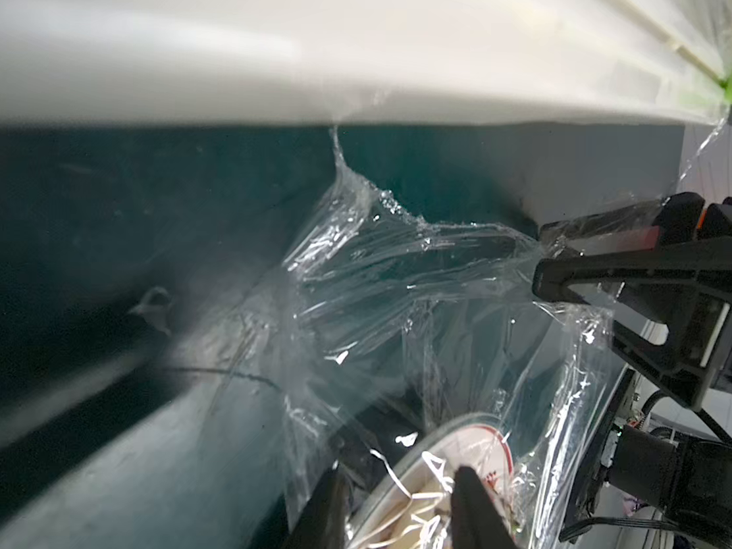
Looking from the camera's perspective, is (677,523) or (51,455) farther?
(677,523)

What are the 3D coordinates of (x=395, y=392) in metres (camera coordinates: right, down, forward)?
(0.012, 0.040, 0.164)

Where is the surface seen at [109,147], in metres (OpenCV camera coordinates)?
(-0.046, -0.022, 0.083)

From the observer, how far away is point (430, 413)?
184 mm

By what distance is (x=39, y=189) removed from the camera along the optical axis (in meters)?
0.078

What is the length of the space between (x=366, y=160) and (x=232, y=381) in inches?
2.67

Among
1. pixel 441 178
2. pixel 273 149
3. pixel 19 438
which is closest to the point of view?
pixel 19 438

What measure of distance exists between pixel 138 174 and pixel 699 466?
52.7cm

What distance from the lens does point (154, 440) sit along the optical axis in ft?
0.342

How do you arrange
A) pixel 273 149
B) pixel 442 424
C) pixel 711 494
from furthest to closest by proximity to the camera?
pixel 711 494 > pixel 442 424 > pixel 273 149

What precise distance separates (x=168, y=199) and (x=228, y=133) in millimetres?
18

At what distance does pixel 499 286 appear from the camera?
212 millimetres

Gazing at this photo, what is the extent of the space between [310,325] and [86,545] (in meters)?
0.064

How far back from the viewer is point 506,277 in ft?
0.706

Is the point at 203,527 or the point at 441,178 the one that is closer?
the point at 203,527

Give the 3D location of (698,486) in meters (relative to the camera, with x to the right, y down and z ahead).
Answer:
(0.319, 0.190, 0.408)

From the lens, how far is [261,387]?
12.2cm

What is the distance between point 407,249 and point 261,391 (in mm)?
66

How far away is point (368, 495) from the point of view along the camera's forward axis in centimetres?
16.4

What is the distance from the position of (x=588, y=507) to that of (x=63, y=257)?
1.775 ft

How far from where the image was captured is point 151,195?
90 millimetres

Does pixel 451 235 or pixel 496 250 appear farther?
pixel 496 250

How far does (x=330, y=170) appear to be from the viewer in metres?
0.121
